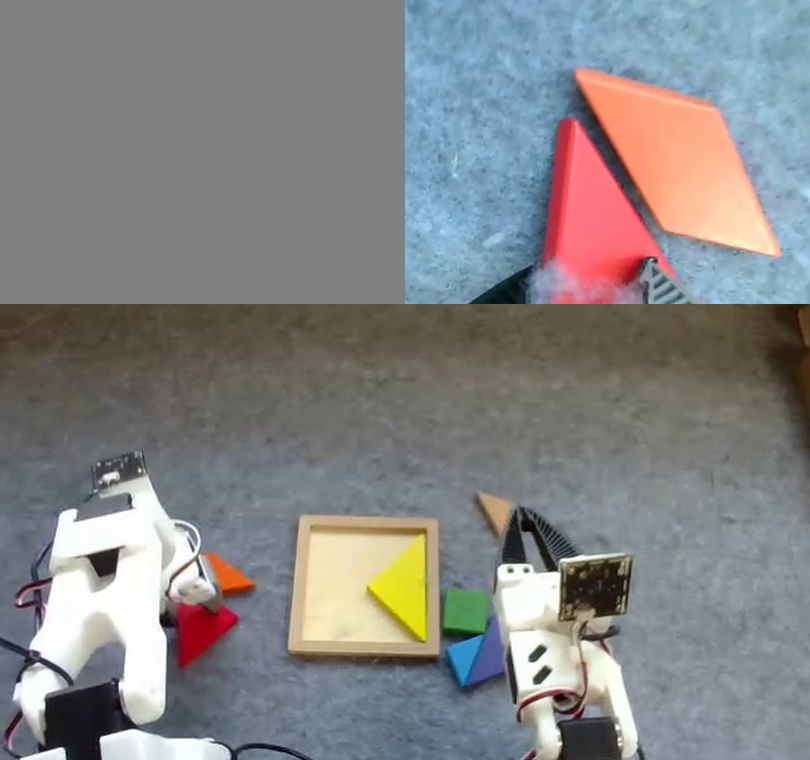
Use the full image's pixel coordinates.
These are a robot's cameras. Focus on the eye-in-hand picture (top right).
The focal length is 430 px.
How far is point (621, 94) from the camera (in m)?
0.097
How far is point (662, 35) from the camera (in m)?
0.091
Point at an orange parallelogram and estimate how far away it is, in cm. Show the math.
Pixel: (675, 163)
Opposite edges: (637, 185), (728, 132)
Span in the image = sqrt((728 - 637)**2 + (185 - 132)**2) = 105 px
True span ~ 2.5 cm
Distance = focal length * true span / span in the image = 430 * 2.5 / 105 = 10.2 cm
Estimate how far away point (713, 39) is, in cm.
9.1
